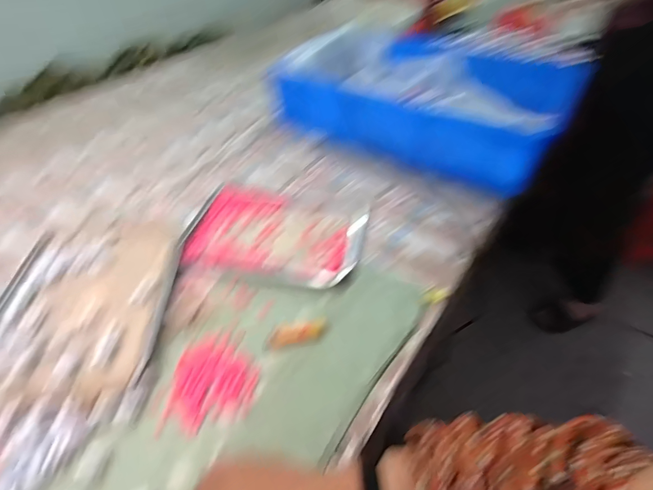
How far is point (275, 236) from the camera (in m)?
0.635
